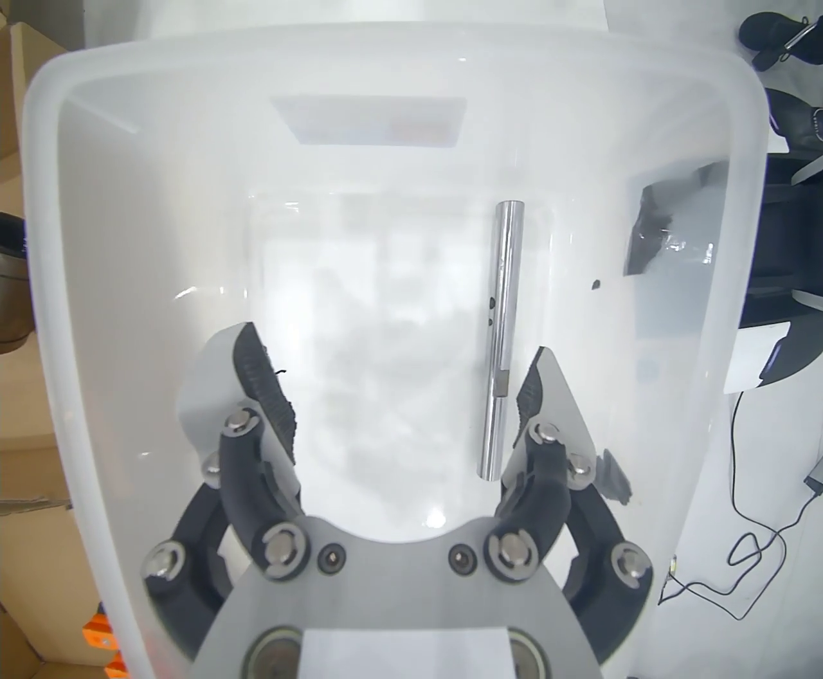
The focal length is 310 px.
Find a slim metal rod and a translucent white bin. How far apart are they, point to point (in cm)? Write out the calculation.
Slim metal rod: at (501, 341), depth ≈ 17.2 cm
Translucent white bin: at (76, 269), depth ≈ 9.6 cm
Gap in the image plane ≈ 16.8 cm
Depth gap = 17.2 - 9.6 = 7.6 cm
Straight-line distance = sqrt(gap in the image plane^2 + depth gap^2) = sqrt(16.8^2 + 7.6^2) = 18.4 cm
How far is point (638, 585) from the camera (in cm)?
6.0
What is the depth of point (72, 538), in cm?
22.1
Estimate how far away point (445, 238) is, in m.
0.17
